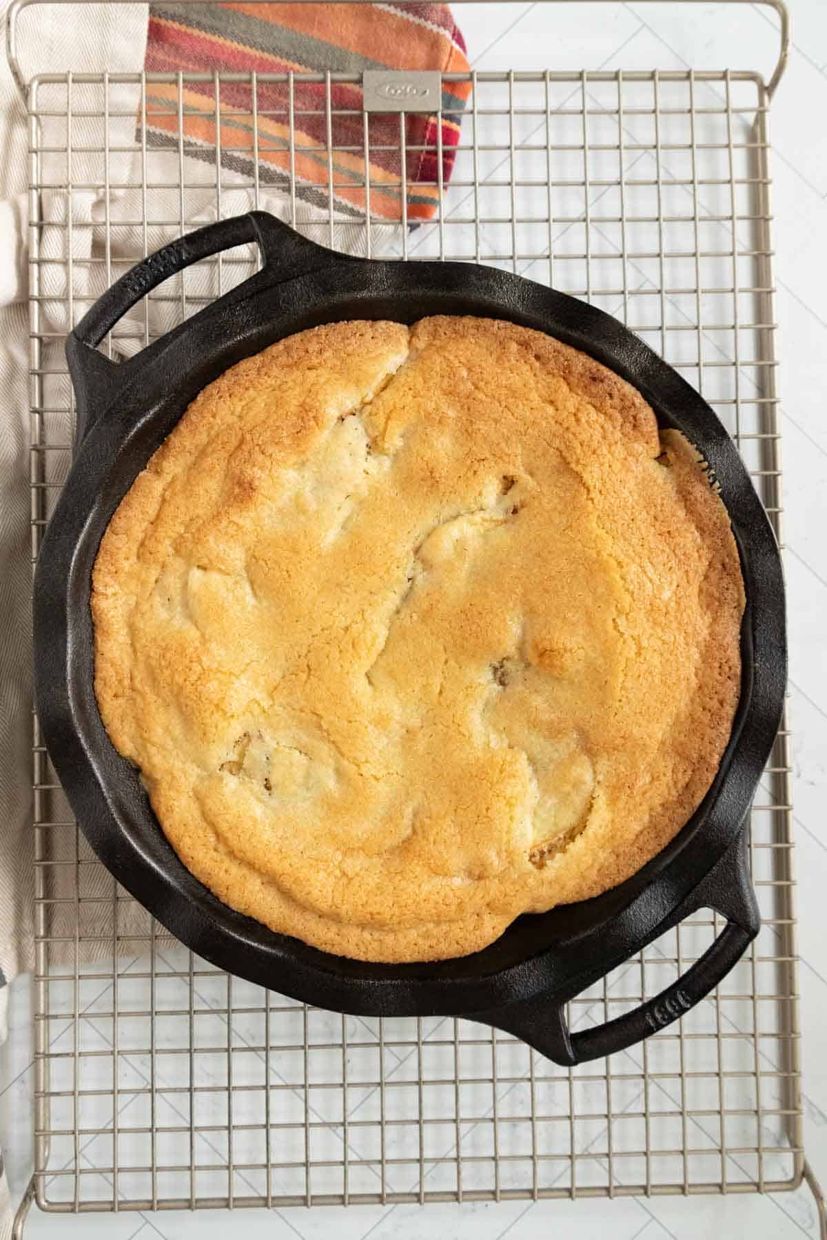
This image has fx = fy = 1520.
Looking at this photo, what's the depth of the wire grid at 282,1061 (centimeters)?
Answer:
63.8 cm
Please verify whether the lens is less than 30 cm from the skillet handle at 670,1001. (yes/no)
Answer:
No
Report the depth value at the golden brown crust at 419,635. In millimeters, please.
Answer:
534 mm
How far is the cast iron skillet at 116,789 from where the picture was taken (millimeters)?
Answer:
541 mm
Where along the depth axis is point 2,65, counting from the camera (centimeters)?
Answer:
62.2 cm
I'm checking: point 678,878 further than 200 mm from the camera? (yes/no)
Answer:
Yes
